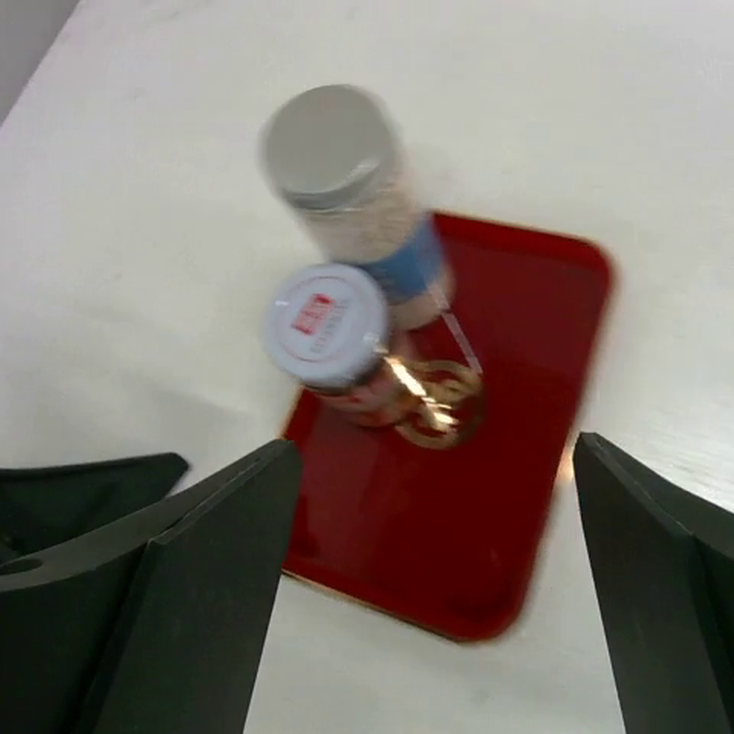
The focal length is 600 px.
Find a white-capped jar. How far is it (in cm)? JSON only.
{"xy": [332, 152], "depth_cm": 24.6}
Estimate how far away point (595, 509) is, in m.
0.13
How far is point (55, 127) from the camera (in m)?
0.51
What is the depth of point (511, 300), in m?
0.37
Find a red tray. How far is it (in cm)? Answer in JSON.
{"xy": [424, 534], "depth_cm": 33.6}
